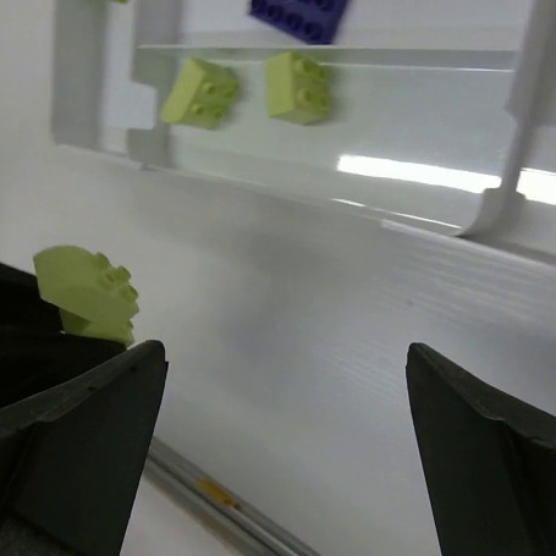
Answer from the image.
> Would the purple brick seen at (312, 21) come within reach after the fingertips travel 40 cm straight toward it? Return a boolean.
true
> So in this frame, is the yellow-green lego seen at (203, 94) off to the right or the left of the gripper?
left
> If the camera-carrying gripper advances 30 cm, do the fingertips stop short of the point even with the yellow-green lego seen at (203, 94)? Return a boolean.
false
